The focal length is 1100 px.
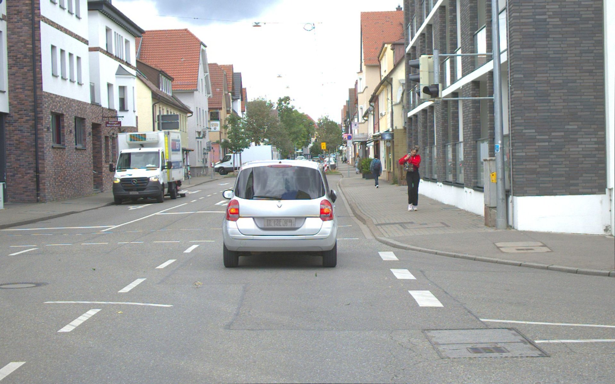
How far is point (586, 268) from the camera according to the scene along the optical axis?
15.9 metres

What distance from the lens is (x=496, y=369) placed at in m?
7.89

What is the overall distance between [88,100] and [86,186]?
12.6 feet

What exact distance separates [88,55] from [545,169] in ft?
107

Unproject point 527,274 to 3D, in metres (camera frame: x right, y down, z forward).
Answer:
(3.15, 1.21, 15.57)

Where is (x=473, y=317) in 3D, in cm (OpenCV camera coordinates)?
(162, 123, 1054)

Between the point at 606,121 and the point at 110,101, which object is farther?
the point at 110,101

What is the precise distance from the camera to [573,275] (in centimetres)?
1558

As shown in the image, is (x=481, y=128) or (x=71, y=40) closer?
(x=481, y=128)

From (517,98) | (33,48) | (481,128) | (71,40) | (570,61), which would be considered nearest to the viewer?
(570,61)

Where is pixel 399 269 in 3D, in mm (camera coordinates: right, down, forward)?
(1351, 1162, 15724)

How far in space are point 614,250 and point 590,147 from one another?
3525 millimetres

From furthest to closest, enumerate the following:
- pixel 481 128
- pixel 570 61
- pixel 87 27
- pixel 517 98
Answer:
pixel 87 27 → pixel 481 128 → pixel 517 98 → pixel 570 61

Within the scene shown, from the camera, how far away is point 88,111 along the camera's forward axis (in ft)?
162

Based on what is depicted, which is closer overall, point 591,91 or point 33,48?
point 591,91

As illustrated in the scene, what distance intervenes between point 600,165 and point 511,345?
1249 centimetres

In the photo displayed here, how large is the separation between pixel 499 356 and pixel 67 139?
1564 inches

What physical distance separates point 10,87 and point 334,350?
35870 millimetres

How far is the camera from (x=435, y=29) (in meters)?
40.9

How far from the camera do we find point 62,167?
4419 cm

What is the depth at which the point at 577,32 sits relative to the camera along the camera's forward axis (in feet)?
68.4

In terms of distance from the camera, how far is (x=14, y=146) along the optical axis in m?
42.8

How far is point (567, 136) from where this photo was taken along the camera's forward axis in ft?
68.5
